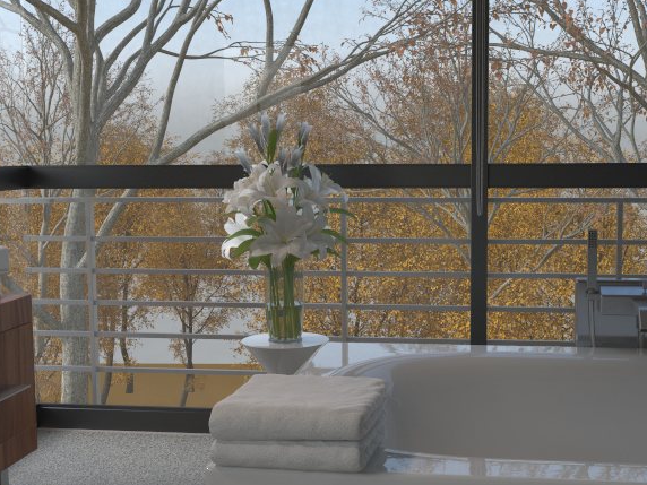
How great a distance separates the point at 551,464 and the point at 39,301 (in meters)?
7.27

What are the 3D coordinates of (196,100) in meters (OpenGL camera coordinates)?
(-0.76, 0.86, -6.09)

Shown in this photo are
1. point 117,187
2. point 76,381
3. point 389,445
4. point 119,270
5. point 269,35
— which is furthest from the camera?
point 76,381

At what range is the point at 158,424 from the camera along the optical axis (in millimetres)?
4099

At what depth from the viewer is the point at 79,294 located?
56.8 ft

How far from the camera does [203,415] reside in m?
4.06

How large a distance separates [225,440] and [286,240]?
52.3 inches

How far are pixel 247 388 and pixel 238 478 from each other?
0.22m

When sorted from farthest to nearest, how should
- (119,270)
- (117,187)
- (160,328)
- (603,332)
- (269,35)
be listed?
1. (269,35)
2. (119,270)
3. (160,328)
4. (117,187)
5. (603,332)

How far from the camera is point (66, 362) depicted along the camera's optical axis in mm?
16868

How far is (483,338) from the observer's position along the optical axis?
3.80 metres

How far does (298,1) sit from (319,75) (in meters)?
9.20

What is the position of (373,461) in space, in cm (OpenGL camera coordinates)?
(10, -45, -204)

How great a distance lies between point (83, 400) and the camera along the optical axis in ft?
55.3

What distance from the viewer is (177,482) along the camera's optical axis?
11.4ft

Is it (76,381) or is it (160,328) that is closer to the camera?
(160,328)

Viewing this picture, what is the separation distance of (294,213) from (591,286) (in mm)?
990

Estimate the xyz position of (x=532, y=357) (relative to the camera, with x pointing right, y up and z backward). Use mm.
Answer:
(644, -356, -3067)

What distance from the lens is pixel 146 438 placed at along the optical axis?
4017 mm

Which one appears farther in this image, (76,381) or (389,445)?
(76,381)

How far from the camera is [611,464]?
2.00 meters

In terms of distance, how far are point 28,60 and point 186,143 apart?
9.28 meters

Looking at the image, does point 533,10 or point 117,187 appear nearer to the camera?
point 117,187
